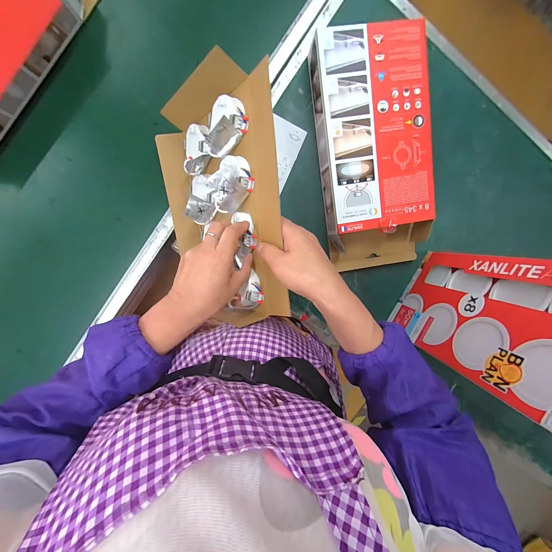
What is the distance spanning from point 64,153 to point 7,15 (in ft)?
0.562

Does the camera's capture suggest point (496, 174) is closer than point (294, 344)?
No

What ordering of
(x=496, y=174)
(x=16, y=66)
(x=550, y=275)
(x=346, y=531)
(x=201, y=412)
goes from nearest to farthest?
(x=346, y=531) → (x=201, y=412) → (x=550, y=275) → (x=16, y=66) → (x=496, y=174)

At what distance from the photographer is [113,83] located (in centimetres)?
41.8

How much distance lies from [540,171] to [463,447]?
634 millimetres

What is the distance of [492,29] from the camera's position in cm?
138.3

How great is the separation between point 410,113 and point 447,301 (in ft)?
1.064

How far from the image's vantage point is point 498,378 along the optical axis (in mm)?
290

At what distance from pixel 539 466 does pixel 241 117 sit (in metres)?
1.091

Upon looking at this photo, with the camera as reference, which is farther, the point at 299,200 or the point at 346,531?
the point at 299,200

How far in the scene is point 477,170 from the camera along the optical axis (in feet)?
1.649

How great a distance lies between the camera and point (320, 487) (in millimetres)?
164

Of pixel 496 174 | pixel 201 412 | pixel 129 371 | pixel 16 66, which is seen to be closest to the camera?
pixel 201 412

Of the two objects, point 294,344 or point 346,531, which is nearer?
point 346,531

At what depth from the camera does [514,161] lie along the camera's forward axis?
0.509 metres

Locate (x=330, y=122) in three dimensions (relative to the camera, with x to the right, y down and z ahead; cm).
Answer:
(9.0, -25.3, 39.9)

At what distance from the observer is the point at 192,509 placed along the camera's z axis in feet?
0.466

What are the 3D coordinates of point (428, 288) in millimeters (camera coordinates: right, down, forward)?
(292, 24, 465)

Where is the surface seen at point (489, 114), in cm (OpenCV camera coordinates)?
(42.0, -31.8, 47.6)

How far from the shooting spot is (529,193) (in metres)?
0.539

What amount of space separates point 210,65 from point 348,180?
256mm

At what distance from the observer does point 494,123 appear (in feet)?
1.594

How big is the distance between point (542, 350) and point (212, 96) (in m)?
0.513
